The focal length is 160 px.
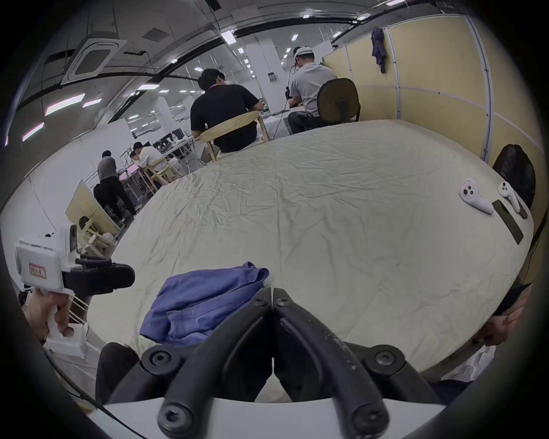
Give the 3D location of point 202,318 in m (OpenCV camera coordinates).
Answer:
(-0.115, 0.155, 0.210)

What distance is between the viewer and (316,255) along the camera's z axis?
29.7cm

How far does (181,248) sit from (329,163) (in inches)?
22.67

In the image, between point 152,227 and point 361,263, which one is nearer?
point 361,263

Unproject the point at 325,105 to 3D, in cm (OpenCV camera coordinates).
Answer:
(39.9, -90.0, 102.5)

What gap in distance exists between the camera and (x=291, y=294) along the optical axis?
256mm

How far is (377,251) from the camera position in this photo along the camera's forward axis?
0.26m

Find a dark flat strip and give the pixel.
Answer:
(506,220)

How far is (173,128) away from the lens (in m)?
5.82

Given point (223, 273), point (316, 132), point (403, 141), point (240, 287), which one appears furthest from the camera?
point (316, 132)

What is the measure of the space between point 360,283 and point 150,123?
357.19 inches

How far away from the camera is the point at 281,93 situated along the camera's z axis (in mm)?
4891

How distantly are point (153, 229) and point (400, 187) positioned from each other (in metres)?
0.94

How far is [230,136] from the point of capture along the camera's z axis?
114.6 centimetres

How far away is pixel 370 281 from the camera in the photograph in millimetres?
225

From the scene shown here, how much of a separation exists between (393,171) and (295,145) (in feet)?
1.69

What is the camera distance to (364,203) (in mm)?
351

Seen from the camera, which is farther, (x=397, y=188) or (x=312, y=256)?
(x=397, y=188)
